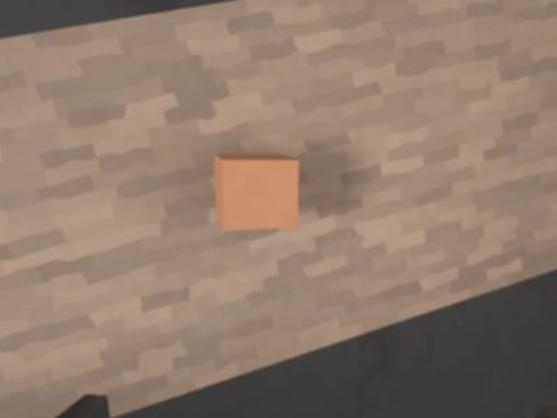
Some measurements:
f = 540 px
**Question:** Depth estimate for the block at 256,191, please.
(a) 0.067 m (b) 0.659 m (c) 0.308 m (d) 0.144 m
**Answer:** c

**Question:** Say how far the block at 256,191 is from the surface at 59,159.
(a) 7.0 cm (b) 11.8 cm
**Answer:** b

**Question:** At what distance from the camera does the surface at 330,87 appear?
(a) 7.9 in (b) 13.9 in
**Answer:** b

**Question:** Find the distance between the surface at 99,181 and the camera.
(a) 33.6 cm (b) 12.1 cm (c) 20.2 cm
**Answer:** a

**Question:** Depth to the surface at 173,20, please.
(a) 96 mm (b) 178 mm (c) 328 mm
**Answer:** c

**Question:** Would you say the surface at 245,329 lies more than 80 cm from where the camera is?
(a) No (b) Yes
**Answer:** a

